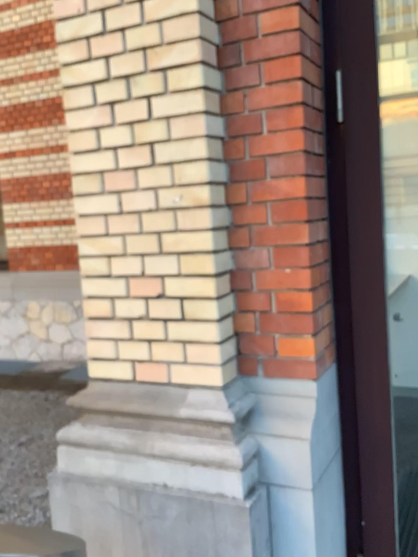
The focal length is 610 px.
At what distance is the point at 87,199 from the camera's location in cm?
201

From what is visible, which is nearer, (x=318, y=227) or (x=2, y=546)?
(x=2, y=546)

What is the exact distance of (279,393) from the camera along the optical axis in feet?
6.20

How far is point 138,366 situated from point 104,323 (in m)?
0.19

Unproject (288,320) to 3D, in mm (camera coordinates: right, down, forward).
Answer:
(244, 131, 1893)

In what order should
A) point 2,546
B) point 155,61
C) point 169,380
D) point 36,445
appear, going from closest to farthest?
point 2,546, point 155,61, point 169,380, point 36,445

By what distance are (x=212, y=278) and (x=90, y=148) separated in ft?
1.94

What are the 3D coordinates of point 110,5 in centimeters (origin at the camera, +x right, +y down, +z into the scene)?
(-31, -85, 187)

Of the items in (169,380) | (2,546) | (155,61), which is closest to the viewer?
(2,546)

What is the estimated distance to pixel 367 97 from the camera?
1.95 meters

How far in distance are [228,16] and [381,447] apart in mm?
1482

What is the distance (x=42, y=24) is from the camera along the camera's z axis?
2.00 metres

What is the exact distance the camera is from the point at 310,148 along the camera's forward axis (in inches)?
74.4

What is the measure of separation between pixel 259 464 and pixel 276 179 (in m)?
0.86

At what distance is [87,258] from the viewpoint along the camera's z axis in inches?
80.8

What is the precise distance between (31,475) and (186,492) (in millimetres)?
2473

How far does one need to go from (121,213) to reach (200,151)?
342mm

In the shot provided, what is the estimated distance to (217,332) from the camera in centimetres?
190

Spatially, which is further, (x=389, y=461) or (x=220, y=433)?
(x=389, y=461)

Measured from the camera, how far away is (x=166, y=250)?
1.90m

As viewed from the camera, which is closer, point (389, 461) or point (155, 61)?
point (155, 61)

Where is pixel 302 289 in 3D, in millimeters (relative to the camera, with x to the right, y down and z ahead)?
(290, 35, 1905)

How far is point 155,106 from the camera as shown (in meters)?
1.85
